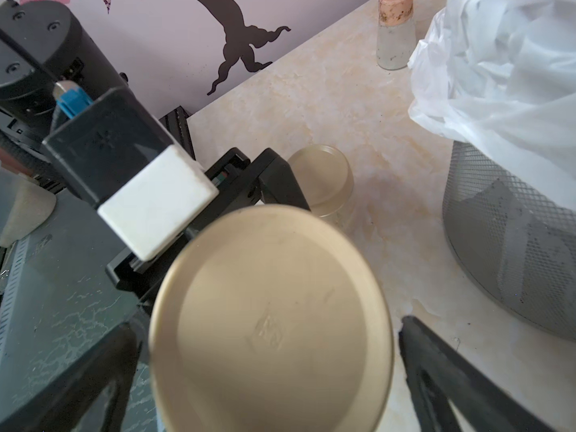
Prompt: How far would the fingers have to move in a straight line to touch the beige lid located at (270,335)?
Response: Distance is 6 millimeters.

